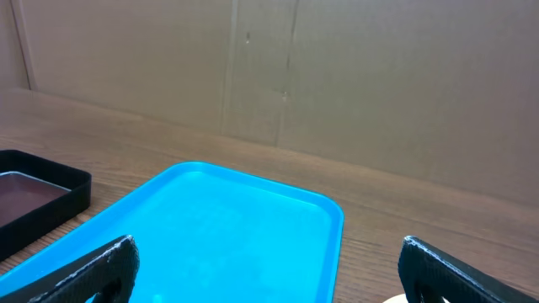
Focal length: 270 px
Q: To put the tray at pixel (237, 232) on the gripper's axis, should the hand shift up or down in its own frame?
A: Down.
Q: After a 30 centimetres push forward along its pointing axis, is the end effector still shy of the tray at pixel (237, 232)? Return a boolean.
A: False
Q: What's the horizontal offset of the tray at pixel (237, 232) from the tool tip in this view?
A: Left 4.2 centimetres.
